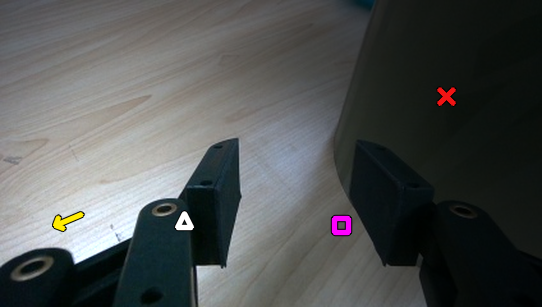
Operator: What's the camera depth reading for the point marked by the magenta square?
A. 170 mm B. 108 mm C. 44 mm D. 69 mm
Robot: A
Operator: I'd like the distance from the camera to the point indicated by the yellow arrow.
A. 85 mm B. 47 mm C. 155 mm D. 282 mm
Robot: C
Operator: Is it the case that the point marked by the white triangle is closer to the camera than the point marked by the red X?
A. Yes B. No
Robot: A
